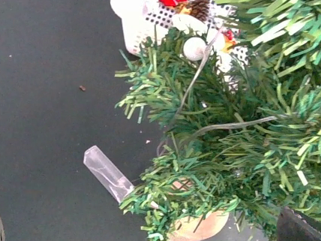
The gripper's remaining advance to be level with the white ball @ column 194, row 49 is 0.130 m.
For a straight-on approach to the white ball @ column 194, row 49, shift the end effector 0.035 m to the right and 0.030 m up.
